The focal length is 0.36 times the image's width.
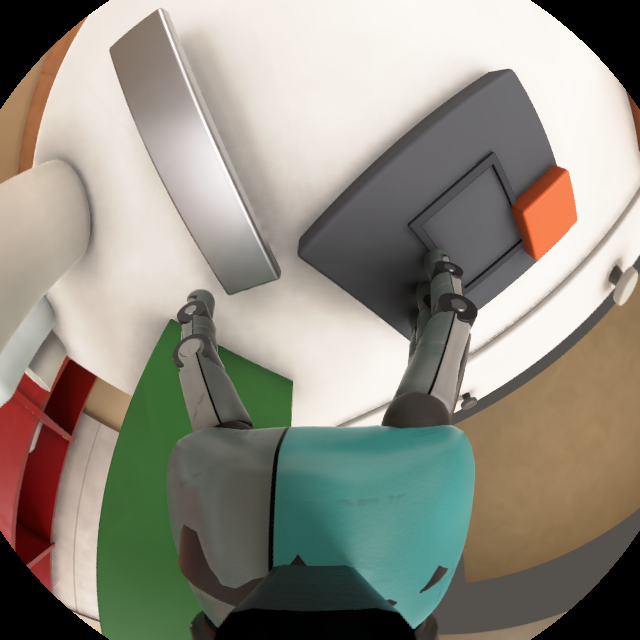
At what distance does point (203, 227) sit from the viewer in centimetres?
8.4

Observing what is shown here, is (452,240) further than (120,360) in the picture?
No

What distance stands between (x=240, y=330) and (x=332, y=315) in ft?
0.238

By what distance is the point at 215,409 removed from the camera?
61mm

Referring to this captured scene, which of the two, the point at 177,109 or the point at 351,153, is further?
the point at 351,153

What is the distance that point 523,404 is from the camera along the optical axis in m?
2.218

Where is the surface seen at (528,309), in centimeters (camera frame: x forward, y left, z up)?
(16.7, -21.2, 1.1)

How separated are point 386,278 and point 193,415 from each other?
109 mm

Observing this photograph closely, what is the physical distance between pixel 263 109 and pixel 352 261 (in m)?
0.091

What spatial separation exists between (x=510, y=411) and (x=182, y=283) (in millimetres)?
3835

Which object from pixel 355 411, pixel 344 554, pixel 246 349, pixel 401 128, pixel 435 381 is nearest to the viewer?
pixel 344 554

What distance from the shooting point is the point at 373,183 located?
8.5 cm

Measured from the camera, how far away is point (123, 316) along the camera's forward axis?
0.158m

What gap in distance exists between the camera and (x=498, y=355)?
196 mm

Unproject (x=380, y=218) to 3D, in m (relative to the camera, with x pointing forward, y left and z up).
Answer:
(0.096, -0.028, 0.046)

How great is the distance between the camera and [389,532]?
22mm

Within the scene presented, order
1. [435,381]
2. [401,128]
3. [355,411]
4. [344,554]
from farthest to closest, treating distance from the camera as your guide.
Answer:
[355,411], [401,128], [435,381], [344,554]

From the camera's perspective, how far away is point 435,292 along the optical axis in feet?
0.262

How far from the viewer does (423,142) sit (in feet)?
0.231

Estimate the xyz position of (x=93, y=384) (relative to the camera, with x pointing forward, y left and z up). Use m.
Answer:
(0.633, 0.992, -0.282)

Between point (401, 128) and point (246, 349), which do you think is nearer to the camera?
point (401, 128)

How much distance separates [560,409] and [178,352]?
3836 millimetres

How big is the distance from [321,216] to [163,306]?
5.46 inches
